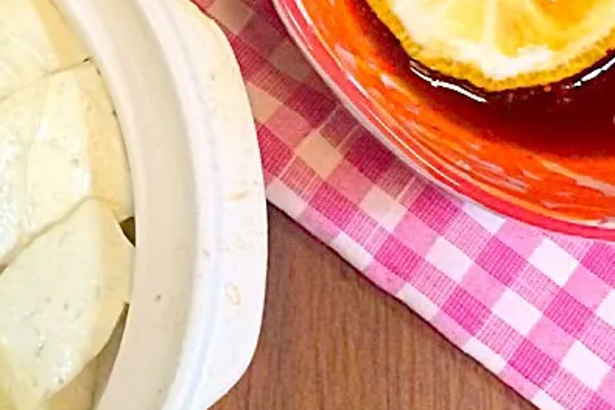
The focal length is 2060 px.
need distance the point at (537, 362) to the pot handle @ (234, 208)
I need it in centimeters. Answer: About 8.4 cm
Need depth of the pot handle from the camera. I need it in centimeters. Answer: About 39.8 cm
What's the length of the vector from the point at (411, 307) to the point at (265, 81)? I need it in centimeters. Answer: About 5.7 cm
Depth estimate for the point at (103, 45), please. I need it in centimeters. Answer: About 39.9 cm
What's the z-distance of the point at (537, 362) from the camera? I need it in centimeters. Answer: About 43.4 cm
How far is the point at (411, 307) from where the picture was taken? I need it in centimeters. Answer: About 43.6 cm
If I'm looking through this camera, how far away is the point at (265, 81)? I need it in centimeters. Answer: About 44.5 cm
